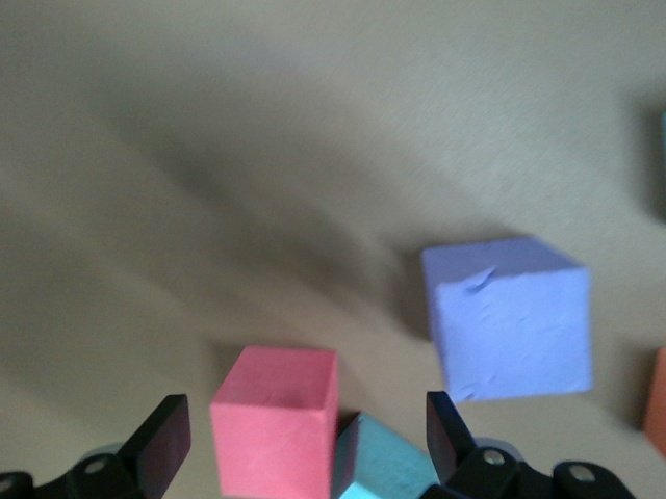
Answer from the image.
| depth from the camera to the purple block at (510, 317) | 171mm |
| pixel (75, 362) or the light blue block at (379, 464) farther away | Pixel (75, 362) |
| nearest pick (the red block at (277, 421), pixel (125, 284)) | The red block at (277, 421) |
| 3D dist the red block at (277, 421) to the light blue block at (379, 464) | 77mm |
